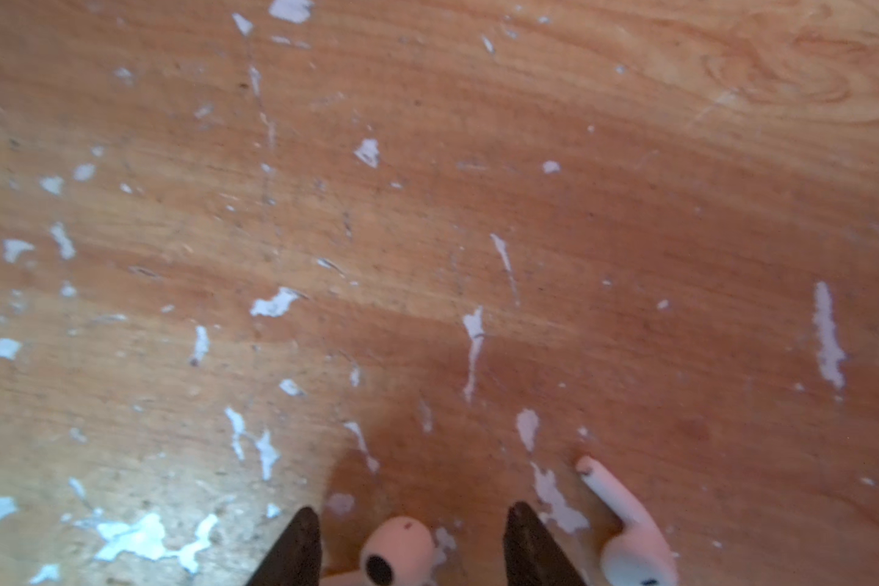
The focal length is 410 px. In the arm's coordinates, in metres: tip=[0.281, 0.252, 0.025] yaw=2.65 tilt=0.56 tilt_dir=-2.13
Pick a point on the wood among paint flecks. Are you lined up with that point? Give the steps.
Wood among paint flecks: pixel (147, 540)
Where the gripper would land: (409, 507)
Offset right in the image ≈ -0.064 m
Offset up in the image ≈ -0.006 m
Image right, in the arm's axes = (cos(yaw), sin(yaw)) = (cos(2.65), sin(2.65)) = (-0.882, 0.472)
Image up, in the arm's axes = (-sin(yaw), cos(yaw)) = (-0.472, -0.882)
Move = offset right × image right + offset up × image up = -0.064 × (-0.882, 0.472) + (-0.006) × (-0.472, -0.882) = (0.059, -0.025) m
Target = tip + move = (0.281, 0.252) + (0.059, -0.025) = (0.340, 0.227) m
Distance to move = √(0.059² + (-0.025)²) = 0.064 m
Lined up (within 0.02 m)? 0.064 ≥ 0.02, so no
